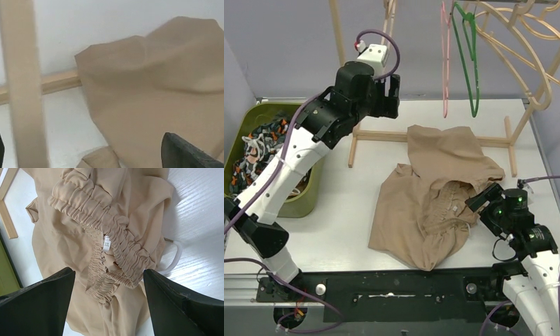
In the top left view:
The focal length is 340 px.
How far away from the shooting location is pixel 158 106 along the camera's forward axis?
21.76 inches

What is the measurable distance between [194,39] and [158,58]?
0.066 metres

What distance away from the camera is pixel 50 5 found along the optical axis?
588 mm

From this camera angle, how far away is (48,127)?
514mm

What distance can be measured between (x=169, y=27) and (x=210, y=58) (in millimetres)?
87

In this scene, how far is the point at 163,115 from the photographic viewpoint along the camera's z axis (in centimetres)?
55.0

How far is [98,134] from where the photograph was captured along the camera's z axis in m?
0.524

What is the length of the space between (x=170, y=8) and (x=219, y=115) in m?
0.211

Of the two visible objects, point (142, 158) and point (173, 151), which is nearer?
point (173, 151)

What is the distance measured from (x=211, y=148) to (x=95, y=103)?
0.652ft

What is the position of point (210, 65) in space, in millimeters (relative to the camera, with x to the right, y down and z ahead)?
(155, -30, 548)

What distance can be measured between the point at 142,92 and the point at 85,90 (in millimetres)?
94

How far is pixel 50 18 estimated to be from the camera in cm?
58.0

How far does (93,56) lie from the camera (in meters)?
0.506

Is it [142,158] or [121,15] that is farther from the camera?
[121,15]

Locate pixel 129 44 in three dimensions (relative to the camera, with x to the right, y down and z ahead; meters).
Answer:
(0.026, -0.061, 0.532)

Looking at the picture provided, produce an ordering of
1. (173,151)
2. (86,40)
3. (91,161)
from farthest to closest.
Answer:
(86,40) > (91,161) > (173,151)

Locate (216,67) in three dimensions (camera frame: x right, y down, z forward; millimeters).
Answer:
(167, -26, 555)

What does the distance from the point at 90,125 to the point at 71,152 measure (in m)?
0.052

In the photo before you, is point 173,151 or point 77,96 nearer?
point 173,151

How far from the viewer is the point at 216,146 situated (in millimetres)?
542

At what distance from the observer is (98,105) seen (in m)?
0.533

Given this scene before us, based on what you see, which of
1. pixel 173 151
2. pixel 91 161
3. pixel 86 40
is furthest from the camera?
pixel 86 40
